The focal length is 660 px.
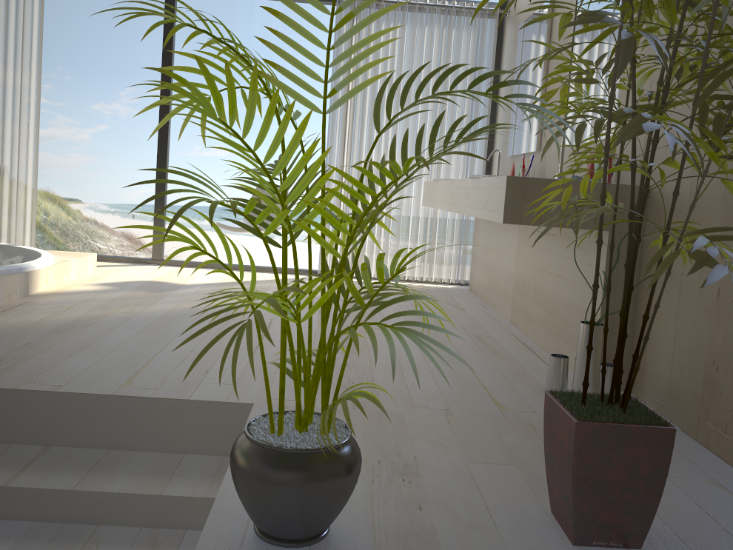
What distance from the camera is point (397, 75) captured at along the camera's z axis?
477cm

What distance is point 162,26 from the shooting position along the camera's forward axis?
14021mm

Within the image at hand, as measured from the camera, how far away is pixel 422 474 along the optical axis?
1641 mm

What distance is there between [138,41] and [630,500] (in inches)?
580

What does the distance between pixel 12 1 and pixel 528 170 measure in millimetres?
3816

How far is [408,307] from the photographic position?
13.0 ft

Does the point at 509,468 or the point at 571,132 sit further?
the point at 571,132

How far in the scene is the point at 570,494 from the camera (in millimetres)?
1339

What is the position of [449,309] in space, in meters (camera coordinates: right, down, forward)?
(0.51, 0.21, 4.01)

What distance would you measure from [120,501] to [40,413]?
45 cm

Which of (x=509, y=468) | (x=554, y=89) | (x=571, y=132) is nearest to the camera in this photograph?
(x=554, y=89)

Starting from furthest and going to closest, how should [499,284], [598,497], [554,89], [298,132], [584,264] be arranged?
[499,284] → [584,264] → [554,89] → [598,497] → [298,132]

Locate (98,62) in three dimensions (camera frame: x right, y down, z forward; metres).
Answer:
(-5.66, -4.49, 13.57)

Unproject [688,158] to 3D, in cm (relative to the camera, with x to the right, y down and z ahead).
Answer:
(70, -25, 141)

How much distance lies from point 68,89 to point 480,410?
538 inches

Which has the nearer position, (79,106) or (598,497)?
(598,497)

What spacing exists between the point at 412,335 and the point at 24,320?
236 centimetres

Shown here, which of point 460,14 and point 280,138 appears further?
point 460,14

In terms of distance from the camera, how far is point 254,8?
1444cm

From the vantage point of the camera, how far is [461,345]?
307cm

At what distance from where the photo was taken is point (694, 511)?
1.56 metres

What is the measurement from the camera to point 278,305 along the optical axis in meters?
1.02

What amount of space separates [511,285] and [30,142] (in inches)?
140
